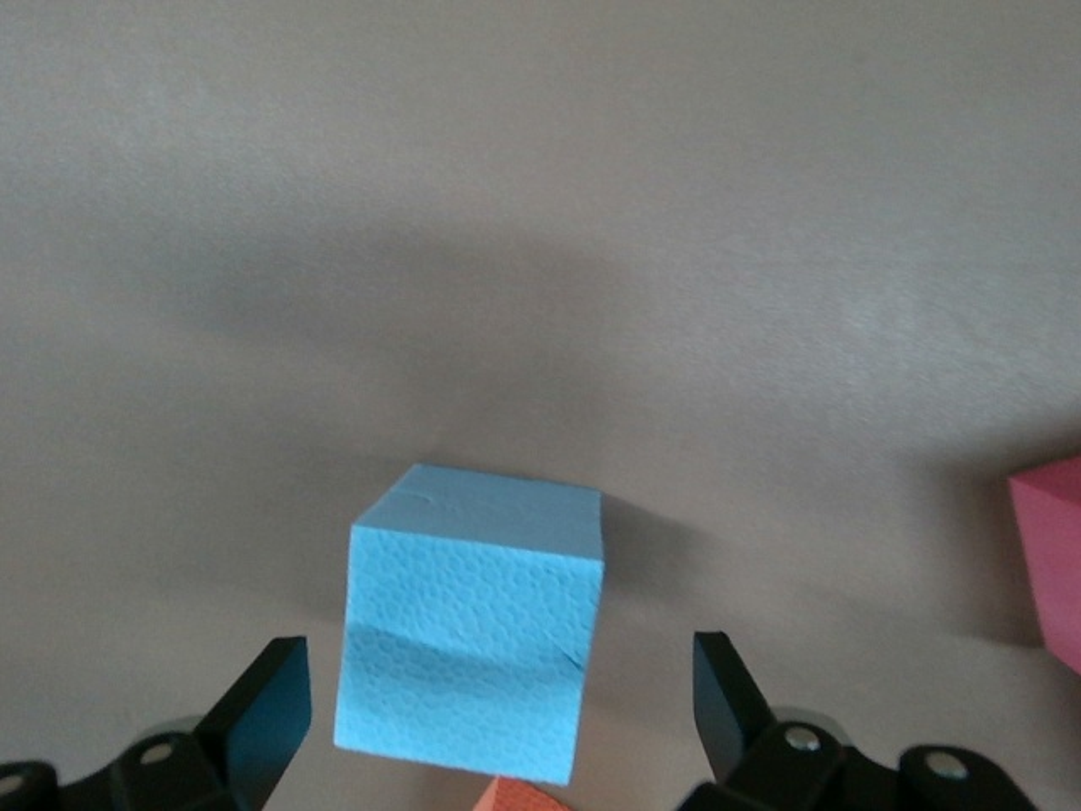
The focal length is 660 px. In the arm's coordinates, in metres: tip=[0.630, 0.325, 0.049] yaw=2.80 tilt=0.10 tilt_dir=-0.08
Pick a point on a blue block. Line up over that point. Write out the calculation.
Blue block: at (475, 566)
Spot straight below the gripper: (501, 646)
Offset right in the image ≈ -0.005 m
Offset up in the image ≈ 0.025 m
Image right, in the arm's axes = (cos(yaw), sin(yaw)) = (cos(2.80), sin(2.80)) = (-0.942, 0.335)
Image up, in the arm's axes = (-sin(yaw), cos(yaw)) = (-0.335, -0.942)
Move = offset right × image right + offset up × image up = -0.005 × (-0.942, 0.335) + 0.025 × (-0.335, -0.942) = (-0.004, -0.025) m
Target = tip + move = (0.630, 0.325) + (-0.004, -0.025) = (0.626, 0.300) m
Distance to move = √((-0.004)² + (-0.025)²) = 0.025 m
Lined up before moving (within 0.02 m)? 0.025 ≥ 0.02, so no
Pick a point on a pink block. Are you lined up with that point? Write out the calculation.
Pink block: at (1044, 494)
Spot straight below the gripper: (501, 646)
Offset right in the image ≈ 0.148 m
Offset up in the image ≈ 0.030 m
Image right, in the arm's axes = (cos(yaw), sin(yaw)) = (cos(2.80), sin(2.80)) = (-0.942, 0.335)
Image up, in the arm's axes = (-sin(yaw), cos(yaw)) = (-0.335, -0.942)
Move = offset right × image right + offset up × image up = 0.148 × (-0.942, 0.335) + 0.030 × (-0.335, -0.942) = (-0.149, 0.021) m
Target = tip + move = (0.630, 0.325) + (-0.149, 0.021) = (0.481, 0.346) m
Distance to move = √((-0.149)² + 0.021²) = 0.150 m
Lined up (within 0.02 m)? 0.150 ≥ 0.02, so no
